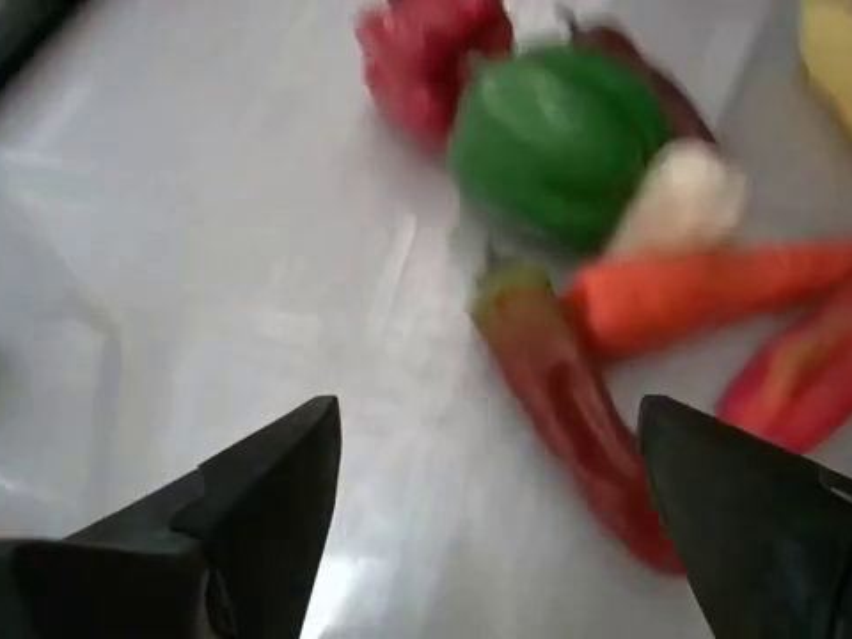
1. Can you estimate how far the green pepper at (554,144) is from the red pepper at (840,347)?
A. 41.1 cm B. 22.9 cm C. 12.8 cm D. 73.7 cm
C
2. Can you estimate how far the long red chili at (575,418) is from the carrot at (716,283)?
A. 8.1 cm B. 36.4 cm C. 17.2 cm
A
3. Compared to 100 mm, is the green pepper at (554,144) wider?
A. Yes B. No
B
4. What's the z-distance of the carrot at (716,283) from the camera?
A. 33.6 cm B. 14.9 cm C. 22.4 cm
C
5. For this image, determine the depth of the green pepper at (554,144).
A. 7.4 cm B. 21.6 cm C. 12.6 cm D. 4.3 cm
B
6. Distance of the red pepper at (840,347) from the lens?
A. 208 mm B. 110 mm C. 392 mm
A
